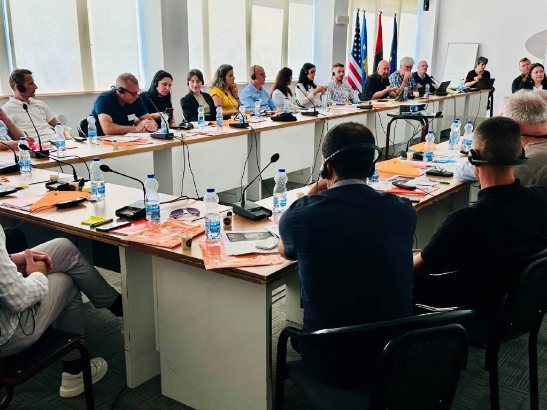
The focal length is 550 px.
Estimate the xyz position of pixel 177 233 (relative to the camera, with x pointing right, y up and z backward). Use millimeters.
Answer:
(-380, -114, -2165)

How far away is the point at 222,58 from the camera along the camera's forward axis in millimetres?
8315

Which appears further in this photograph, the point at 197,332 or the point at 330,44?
the point at 330,44

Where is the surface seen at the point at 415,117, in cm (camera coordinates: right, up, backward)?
(155, 95, -602)

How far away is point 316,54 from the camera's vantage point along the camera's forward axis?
951 centimetres

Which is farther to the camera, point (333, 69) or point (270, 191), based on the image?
point (333, 69)

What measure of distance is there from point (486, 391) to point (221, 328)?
1.17 metres

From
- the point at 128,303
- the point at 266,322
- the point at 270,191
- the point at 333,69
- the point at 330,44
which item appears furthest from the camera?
the point at 330,44

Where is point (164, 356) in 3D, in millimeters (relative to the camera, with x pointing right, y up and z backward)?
(-426, -593, -2151)

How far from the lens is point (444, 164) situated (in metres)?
3.71

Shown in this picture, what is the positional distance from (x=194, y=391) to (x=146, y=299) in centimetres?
43

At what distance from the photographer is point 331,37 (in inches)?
362

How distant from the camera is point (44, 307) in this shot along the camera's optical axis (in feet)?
6.32

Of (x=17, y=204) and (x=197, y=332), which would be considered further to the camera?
(x=17, y=204)

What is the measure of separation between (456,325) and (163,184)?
3257mm

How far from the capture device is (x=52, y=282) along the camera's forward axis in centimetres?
204

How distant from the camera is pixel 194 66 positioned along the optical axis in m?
7.98

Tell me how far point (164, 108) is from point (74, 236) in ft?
9.33

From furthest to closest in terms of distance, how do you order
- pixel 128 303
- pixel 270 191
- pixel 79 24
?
pixel 79 24 → pixel 270 191 → pixel 128 303

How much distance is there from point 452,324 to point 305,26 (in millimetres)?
9005

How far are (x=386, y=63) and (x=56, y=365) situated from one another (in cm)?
736

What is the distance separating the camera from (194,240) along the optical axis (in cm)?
211

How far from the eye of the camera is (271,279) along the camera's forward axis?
1.79 meters
